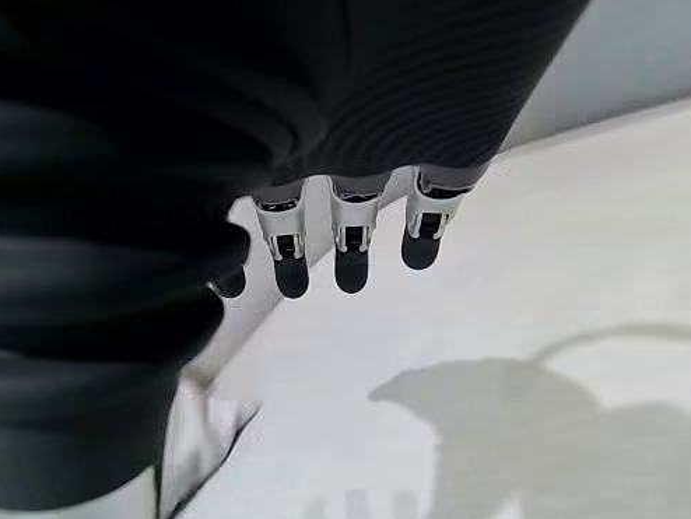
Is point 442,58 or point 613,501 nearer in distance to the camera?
point 442,58

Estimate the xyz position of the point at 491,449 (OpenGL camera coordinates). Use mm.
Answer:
(72, -94, -216)

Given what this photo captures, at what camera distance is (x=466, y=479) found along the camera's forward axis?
0.210 meters

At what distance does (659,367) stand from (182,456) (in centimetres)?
32.9

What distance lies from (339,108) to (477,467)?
0.196 m

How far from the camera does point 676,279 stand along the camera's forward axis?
9.33 inches

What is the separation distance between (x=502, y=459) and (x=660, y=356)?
3.45 inches

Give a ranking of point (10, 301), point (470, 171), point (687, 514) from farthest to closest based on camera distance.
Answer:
point (687, 514) → point (470, 171) → point (10, 301)

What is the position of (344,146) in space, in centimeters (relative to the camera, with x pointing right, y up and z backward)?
(0.0, 2.2, -9.1)

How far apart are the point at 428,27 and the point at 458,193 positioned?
8.1cm

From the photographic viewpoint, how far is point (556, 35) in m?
0.075

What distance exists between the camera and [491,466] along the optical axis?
0.689 ft

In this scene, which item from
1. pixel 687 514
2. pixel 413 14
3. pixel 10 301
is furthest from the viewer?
pixel 687 514

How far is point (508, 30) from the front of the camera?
0.071m

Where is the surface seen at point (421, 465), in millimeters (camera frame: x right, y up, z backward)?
(40, -108, -226)

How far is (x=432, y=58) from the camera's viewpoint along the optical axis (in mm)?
73

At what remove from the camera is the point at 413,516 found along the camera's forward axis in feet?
0.680

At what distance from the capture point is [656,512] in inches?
6.84

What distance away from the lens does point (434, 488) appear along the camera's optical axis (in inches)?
8.39

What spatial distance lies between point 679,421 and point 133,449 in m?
0.226

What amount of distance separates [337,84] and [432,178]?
2.80 inches

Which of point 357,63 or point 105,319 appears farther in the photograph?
point 357,63

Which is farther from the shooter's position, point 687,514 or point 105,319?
point 687,514
